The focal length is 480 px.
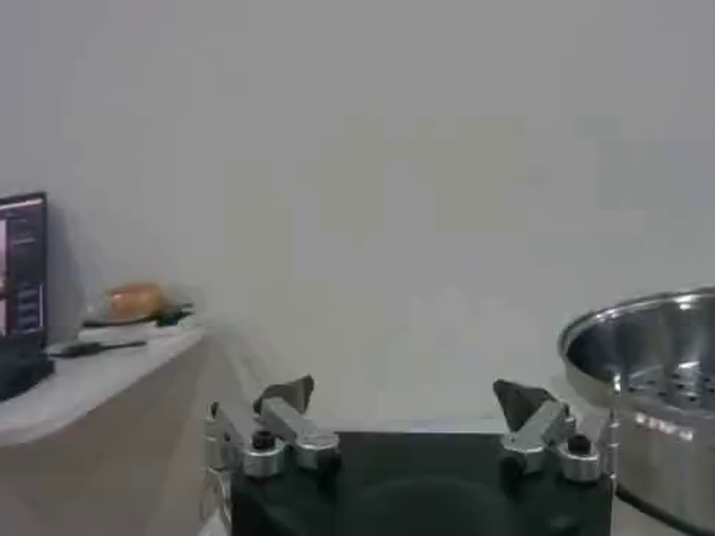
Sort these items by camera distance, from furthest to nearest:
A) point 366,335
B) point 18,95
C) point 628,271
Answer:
point 18,95 > point 366,335 > point 628,271

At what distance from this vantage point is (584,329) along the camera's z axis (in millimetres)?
414

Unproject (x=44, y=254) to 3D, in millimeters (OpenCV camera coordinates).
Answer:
(-500, -22, 794)

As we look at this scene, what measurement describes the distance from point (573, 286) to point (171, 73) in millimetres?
695

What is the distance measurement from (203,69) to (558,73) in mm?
528

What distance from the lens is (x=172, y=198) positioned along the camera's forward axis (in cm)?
79.3

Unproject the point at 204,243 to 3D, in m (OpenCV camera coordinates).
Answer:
(-0.245, -0.039, 0.790)

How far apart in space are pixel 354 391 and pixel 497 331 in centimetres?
24.4

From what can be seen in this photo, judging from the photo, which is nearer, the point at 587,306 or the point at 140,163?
the point at 587,306

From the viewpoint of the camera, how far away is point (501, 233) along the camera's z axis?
27.19 inches

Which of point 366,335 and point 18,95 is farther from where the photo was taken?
point 18,95

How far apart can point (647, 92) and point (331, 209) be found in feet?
1.53

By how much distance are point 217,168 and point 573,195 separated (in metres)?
0.54

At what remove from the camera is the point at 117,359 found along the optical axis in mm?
659

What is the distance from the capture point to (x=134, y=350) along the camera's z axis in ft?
2.25

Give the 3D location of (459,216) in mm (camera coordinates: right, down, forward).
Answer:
(151, -76, 701)

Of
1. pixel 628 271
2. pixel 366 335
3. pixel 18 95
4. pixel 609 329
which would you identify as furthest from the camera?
pixel 18 95

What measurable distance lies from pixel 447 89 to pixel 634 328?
41.9 cm

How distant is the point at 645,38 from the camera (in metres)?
0.60

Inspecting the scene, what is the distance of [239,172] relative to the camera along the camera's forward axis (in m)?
0.77

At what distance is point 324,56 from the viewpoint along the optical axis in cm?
71.3

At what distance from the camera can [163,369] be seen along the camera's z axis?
0.83 meters

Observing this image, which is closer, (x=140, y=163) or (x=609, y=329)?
(x=609, y=329)
